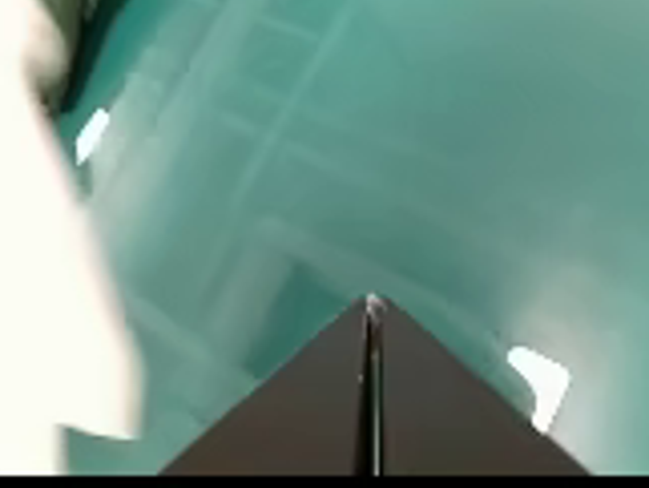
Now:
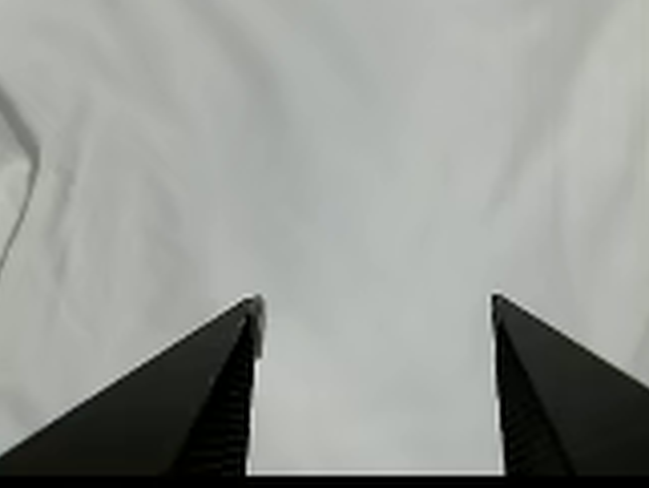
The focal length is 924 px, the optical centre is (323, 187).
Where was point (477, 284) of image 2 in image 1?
out of view
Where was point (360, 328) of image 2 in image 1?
out of view
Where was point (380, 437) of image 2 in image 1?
out of view
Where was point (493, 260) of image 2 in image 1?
out of view
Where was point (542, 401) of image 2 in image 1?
on the gripper
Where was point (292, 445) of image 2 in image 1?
out of view
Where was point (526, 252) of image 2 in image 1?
out of view
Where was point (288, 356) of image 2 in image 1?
out of view
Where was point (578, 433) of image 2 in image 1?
on the gripper
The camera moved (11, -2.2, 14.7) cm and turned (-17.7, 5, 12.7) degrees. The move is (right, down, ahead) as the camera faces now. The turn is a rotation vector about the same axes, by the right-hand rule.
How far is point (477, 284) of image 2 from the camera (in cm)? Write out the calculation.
Same point in image 1: out of view, so can't triangulate
Depth ≈ 36.7 cm
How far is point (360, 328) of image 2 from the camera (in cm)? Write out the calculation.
Same point in image 1: out of view, so can't triangulate
Depth ≈ 38.7 cm
